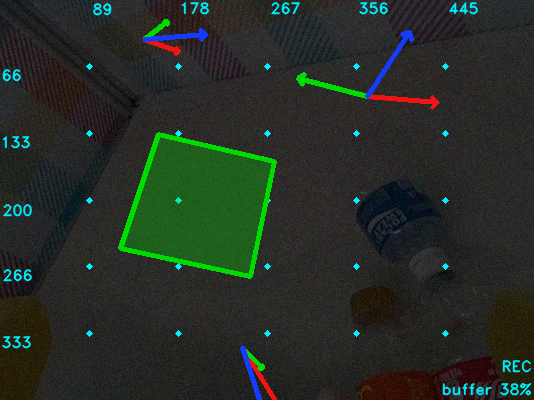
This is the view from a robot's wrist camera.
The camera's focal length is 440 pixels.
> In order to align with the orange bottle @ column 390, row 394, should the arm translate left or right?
Right.
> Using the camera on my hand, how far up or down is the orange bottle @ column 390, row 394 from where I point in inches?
About 8 inches down.
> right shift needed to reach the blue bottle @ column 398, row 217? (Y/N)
Y
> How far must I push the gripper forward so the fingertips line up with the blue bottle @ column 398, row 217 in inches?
9 inches or so.
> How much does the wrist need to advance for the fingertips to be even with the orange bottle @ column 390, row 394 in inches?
5 inches in the pointing direction.
